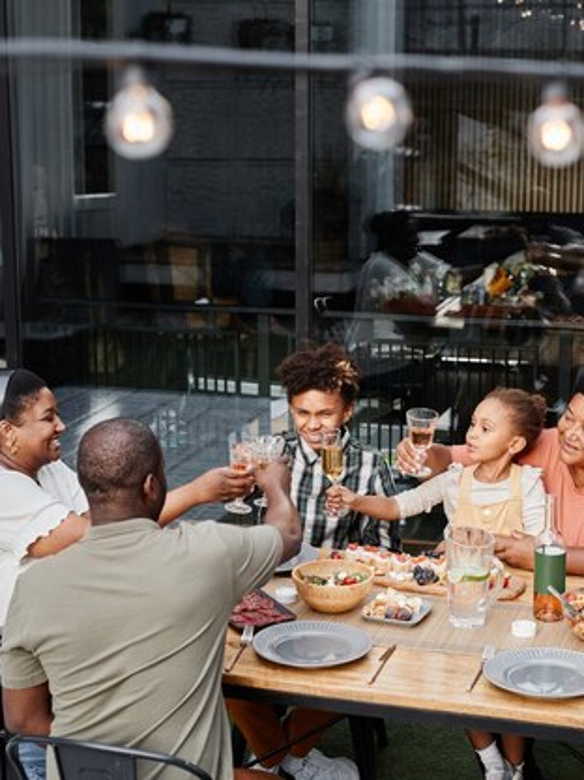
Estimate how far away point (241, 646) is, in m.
3.23
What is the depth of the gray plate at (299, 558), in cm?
377.7
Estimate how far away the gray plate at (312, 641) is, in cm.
319.5
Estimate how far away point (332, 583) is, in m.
3.40
